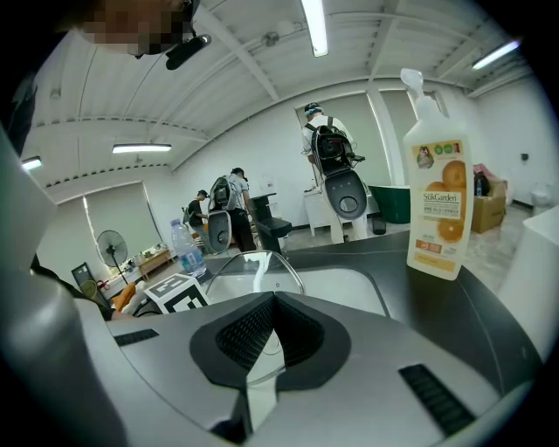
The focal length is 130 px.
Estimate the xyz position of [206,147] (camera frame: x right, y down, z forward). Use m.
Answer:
(-1.712, -1.927, 2.688)

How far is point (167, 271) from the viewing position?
2.299m

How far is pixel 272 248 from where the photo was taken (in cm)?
32.6

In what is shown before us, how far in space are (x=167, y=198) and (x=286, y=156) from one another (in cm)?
350.0

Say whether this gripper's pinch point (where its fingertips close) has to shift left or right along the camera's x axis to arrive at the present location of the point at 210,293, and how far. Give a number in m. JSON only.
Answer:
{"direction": "left", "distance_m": 0.186}

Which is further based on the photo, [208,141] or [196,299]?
[208,141]

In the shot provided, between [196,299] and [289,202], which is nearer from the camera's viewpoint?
[196,299]

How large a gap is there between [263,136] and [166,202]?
3.221 m

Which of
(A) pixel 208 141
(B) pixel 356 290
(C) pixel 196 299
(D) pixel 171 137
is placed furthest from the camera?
(A) pixel 208 141

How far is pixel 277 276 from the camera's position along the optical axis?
30.6cm

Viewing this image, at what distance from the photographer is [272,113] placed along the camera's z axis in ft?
6.937

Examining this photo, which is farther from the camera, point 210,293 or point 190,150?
point 190,150

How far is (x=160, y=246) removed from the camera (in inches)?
106.45

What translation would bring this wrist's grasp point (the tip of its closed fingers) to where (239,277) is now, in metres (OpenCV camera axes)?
(-0.095, 0.085, 0.232)

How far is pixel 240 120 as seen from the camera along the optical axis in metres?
2.192

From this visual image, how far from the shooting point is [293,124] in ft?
6.922

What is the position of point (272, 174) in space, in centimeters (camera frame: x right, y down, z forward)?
(-8.6, -102.6, 247.6)

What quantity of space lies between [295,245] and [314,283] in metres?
1.790

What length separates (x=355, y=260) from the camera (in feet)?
0.824

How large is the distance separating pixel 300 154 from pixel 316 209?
1.118m

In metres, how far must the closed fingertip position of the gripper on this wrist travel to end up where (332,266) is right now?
0.205

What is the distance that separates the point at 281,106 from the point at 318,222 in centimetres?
233.5

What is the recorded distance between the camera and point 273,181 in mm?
2507

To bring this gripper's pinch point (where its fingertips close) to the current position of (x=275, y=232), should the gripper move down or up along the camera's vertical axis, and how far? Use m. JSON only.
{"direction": "up", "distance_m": 0.043}

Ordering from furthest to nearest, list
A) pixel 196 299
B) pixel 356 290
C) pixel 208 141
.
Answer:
pixel 208 141 > pixel 356 290 > pixel 196 299

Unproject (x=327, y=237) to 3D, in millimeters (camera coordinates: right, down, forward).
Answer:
(789, 164, 1977)

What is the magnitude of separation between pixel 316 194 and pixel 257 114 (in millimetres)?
2038
